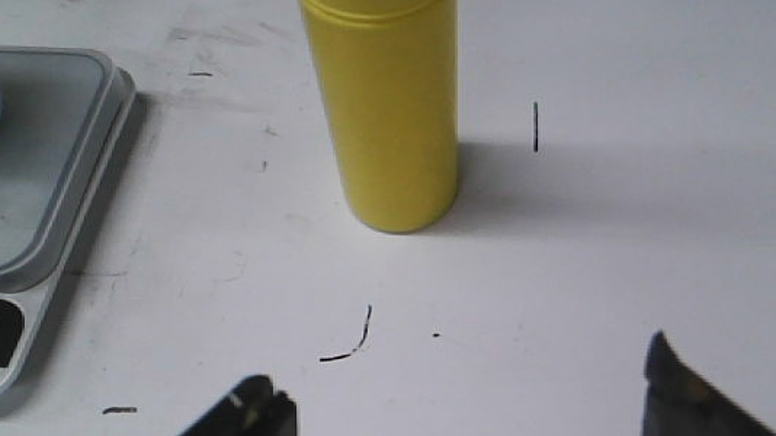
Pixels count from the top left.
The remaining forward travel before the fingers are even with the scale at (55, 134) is 10 in.
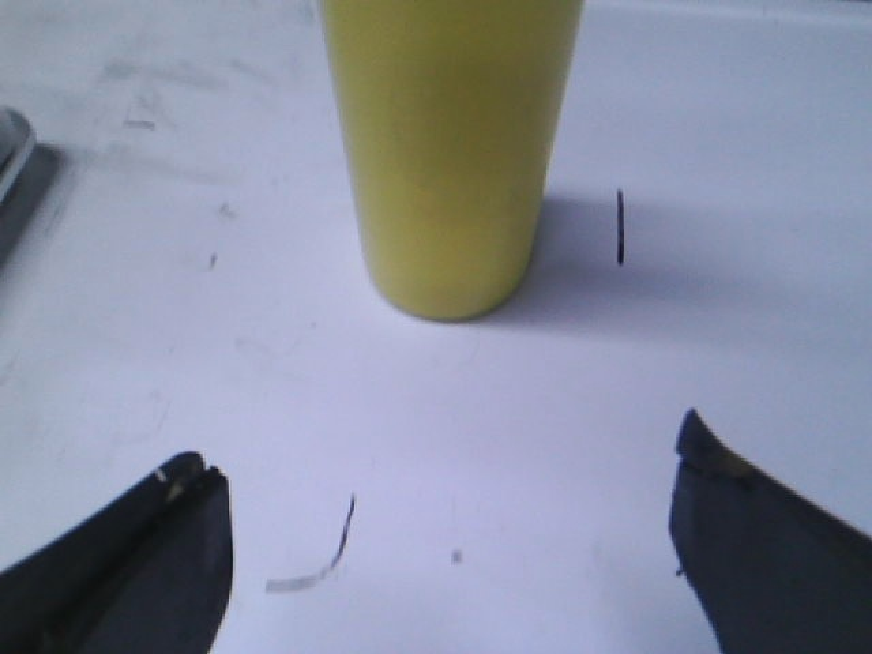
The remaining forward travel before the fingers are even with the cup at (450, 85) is 2 in.
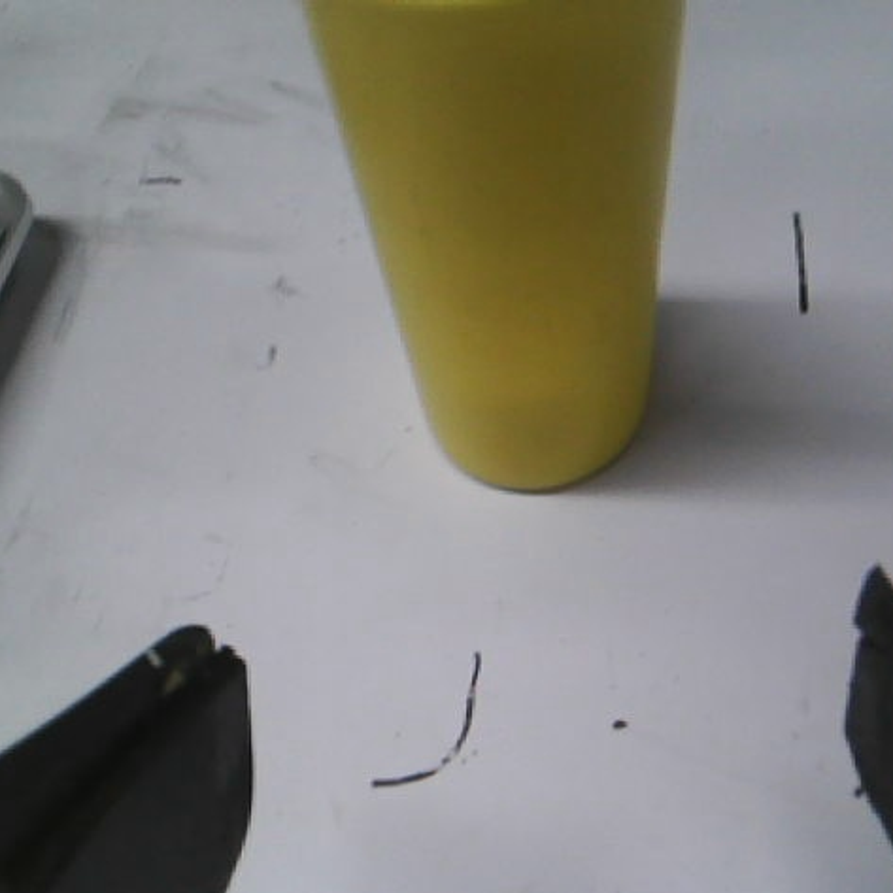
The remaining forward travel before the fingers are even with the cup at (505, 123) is 2 in.
